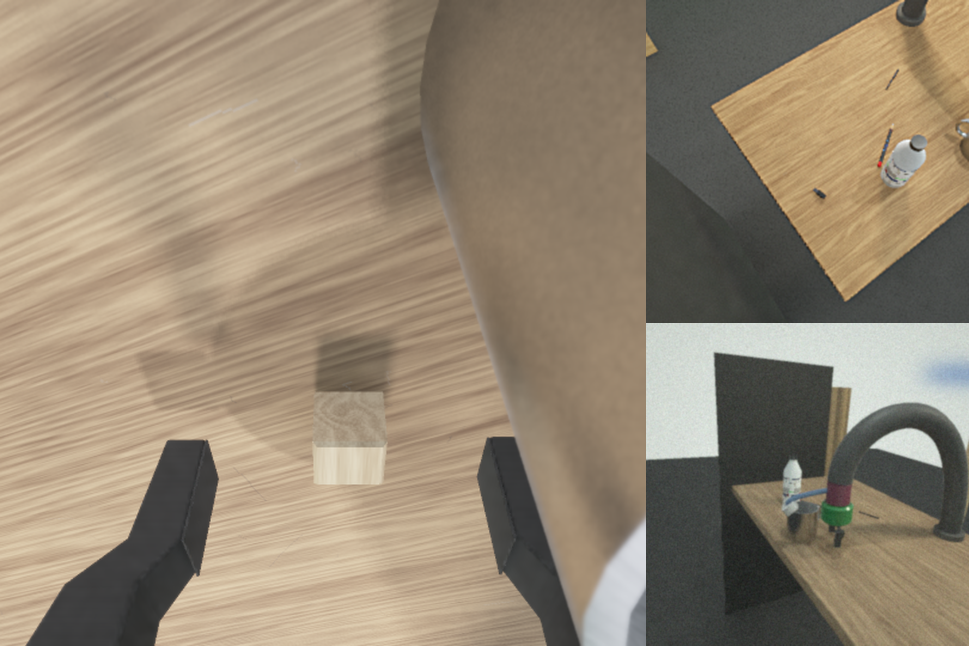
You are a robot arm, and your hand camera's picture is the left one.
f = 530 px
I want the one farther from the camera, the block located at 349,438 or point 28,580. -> Point 28,580
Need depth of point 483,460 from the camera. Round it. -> 0.13 m
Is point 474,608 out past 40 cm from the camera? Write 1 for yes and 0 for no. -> 0
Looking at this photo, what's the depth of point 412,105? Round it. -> 0.10 m
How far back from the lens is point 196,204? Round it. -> 0.12 m
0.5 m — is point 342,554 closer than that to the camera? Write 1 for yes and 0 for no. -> 1
